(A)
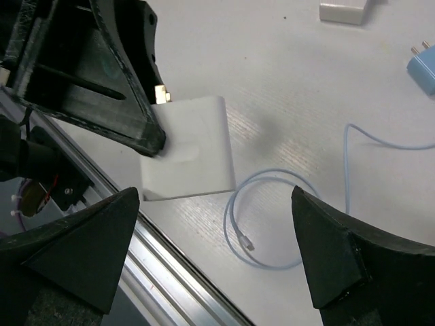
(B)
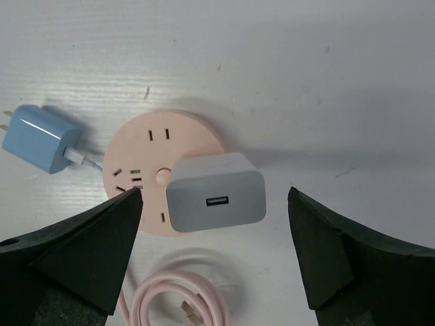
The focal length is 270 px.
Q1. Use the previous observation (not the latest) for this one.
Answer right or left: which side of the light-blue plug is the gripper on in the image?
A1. Left

